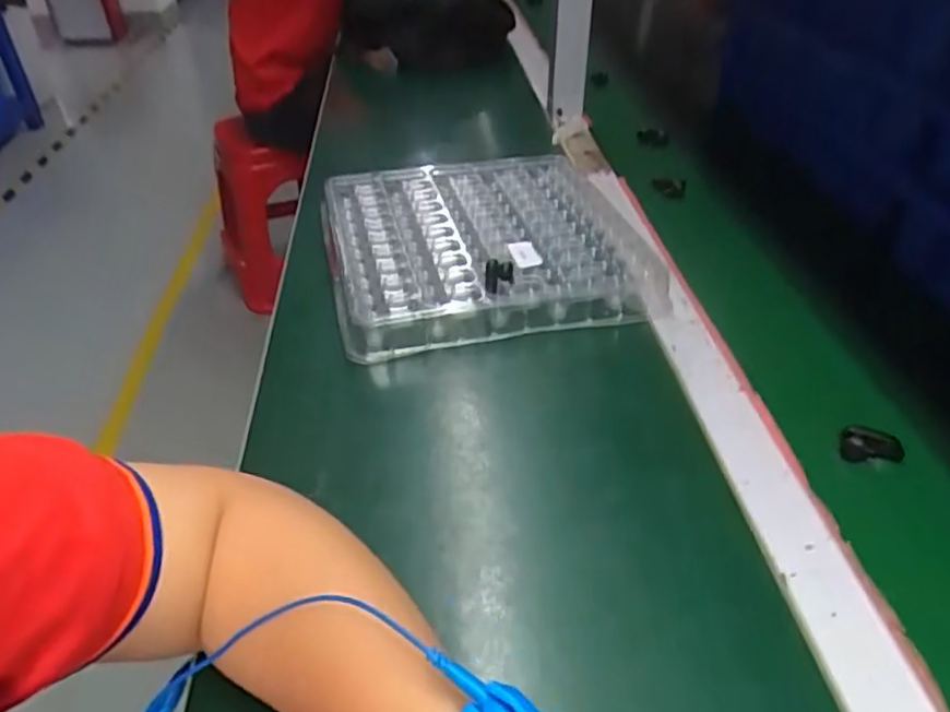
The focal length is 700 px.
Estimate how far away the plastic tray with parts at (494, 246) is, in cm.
63.3
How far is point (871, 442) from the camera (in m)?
0.442
